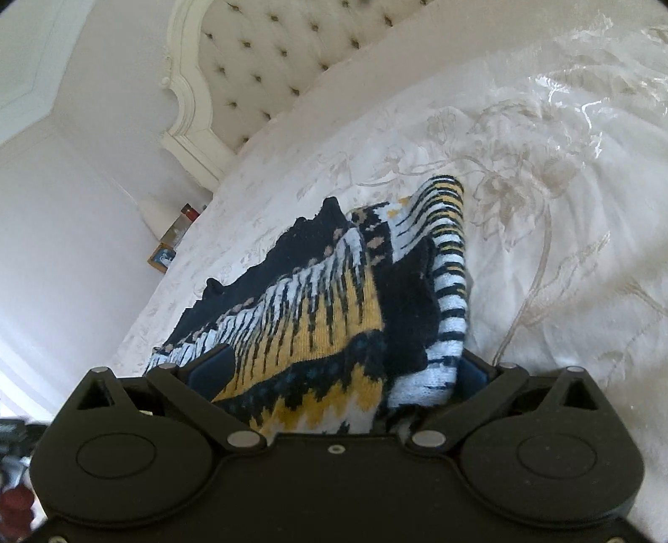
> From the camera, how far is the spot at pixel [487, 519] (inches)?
Around 1.3 inches.
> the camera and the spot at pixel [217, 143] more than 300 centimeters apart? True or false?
False.
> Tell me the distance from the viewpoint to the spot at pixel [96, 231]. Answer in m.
Looks like 1.259 meters.
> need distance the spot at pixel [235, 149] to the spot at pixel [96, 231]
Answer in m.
Looks like 0.866 meters.
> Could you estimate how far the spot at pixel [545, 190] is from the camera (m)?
It's roughly 0.121 meters from the lens.
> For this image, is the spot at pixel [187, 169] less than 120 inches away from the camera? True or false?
True.
